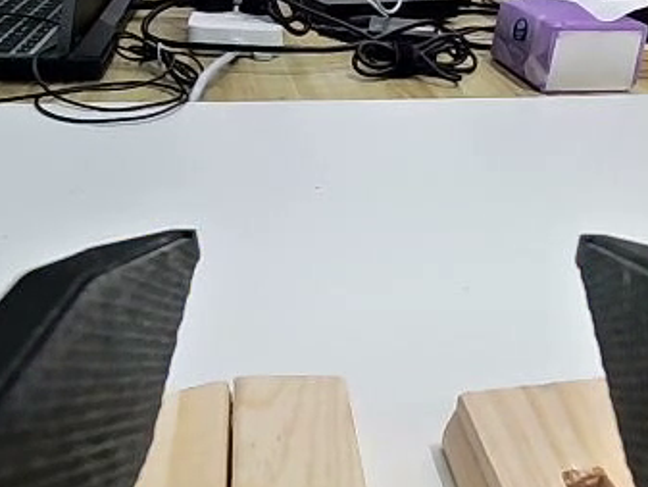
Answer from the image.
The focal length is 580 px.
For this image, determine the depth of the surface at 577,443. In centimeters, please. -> Close to 16.3 centimeters.
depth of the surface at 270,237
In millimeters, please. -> Looks like 307 millimeters.
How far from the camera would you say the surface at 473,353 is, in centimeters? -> Roughly 23.6 centimeters from the viewpoint.
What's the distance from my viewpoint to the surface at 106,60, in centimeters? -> Approximately 52.3 centimeters.
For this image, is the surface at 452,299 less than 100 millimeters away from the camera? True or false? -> False.
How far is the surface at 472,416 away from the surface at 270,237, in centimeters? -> They're about 16.2 centimeters apart.
